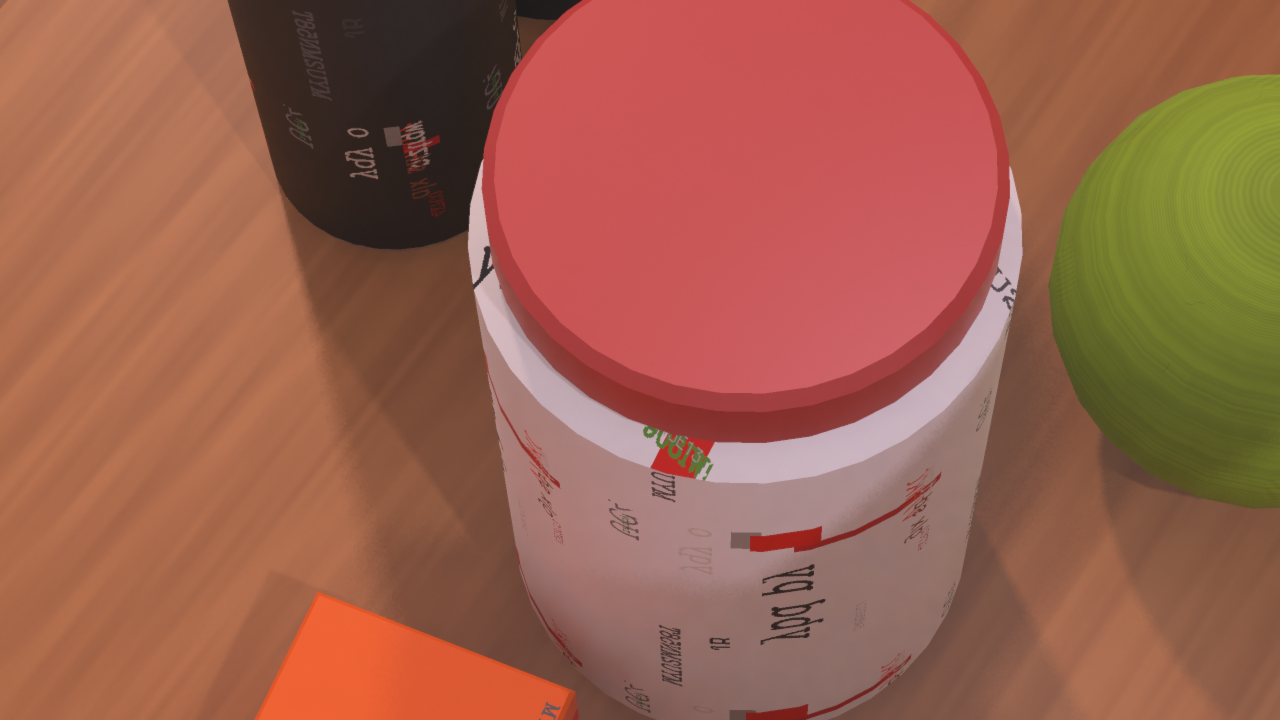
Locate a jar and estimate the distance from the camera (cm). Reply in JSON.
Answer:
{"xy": [743, 341], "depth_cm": 43.4}

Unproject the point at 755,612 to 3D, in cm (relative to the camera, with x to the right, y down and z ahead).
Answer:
(1.9, 4.2, 49.5)

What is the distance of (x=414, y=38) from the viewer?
0.531m

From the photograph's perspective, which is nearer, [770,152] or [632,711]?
[770,152]

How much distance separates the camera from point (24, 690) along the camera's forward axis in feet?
1.854

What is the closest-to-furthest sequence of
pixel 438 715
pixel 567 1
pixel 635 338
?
pixel 635 338 < pixel 438 715 < pixel 567 1

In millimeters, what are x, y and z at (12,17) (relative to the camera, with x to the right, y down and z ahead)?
(-132, -72, 630)

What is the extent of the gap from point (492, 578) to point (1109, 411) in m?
0.122

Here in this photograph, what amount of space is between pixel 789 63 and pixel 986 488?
0.489 ft

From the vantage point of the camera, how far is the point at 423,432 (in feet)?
1.924

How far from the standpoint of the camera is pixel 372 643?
0.525m

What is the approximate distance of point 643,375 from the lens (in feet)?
1.418

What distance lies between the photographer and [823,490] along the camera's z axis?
452 millimetres

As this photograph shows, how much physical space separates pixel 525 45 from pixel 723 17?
171mm

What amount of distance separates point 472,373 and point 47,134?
0.345 ft

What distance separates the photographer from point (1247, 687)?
0.559 meters

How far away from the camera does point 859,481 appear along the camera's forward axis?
0.454 metres

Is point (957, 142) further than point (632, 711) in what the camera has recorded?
No
